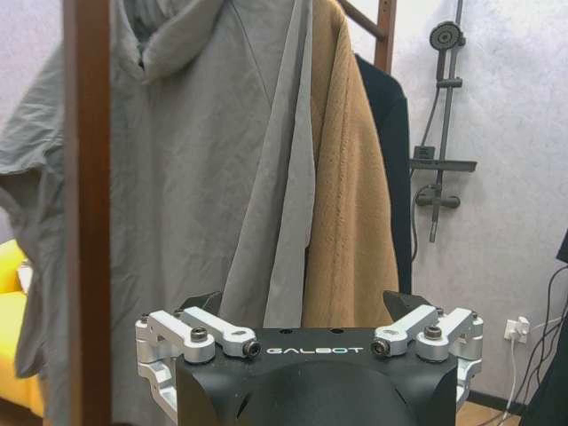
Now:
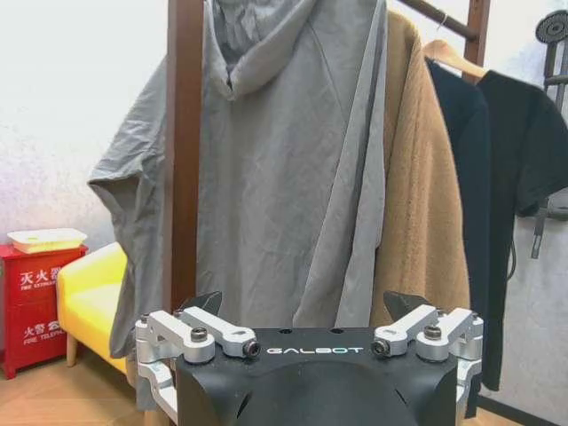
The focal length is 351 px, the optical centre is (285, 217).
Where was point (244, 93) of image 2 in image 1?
[160, 76]
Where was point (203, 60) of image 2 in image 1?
[111, 37]
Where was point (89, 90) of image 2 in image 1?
out of view
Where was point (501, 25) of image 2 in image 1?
[402, 29]
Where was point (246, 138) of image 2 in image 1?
[164, 127]
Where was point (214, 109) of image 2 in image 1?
[124, 94]
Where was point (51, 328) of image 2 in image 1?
out of view
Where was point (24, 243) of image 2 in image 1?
out of view
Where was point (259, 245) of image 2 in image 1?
[185, 246]
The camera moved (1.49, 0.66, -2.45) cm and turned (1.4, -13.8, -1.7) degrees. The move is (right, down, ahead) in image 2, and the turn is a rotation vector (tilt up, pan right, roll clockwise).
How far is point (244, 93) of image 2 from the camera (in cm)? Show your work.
Same point in image 1: (160, 76)
Lens distortion: small
Corrected for the turn = (160, 76) rotated by (-1.4, 13.8, 1.7) degrees = (254, 91)
Shift in x = 254 − 244 = 10 px
Pixels from centre = 254 − 285 = -31 px
Depth = (focal length × move right − pixels from centre × move ahead) ÷ shift = (351 × 1.49 − (-31) × (-2.45)) ÷ 10 = (522.99 − 75.95) ÷ 10 = 447.04 ÷ 10 = 44.7 cm
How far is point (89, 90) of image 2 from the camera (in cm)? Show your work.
Same point in image 1: out of view, so can't triangulate
Depth by eye ≈ 167.1 cm
